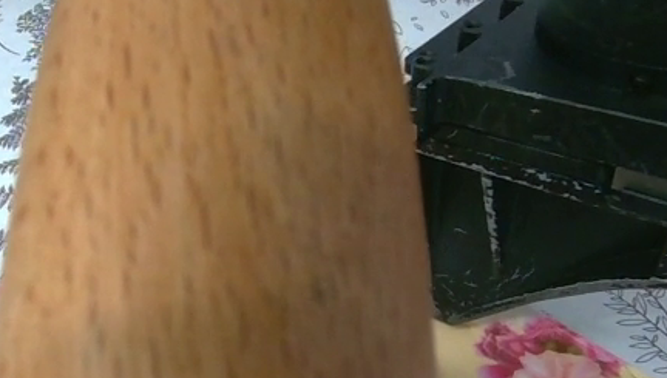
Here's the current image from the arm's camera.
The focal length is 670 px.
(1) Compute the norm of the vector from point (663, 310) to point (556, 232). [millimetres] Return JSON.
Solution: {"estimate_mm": 82}
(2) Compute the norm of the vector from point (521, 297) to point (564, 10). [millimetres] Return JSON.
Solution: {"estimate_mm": 85}
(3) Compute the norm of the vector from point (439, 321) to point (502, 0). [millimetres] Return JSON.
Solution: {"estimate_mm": 102}
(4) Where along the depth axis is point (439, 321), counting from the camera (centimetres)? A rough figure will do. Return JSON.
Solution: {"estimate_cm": 23}
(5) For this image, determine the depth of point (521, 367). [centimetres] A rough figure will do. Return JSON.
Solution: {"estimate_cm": 22}
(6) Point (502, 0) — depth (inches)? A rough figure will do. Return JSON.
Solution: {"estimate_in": 7}
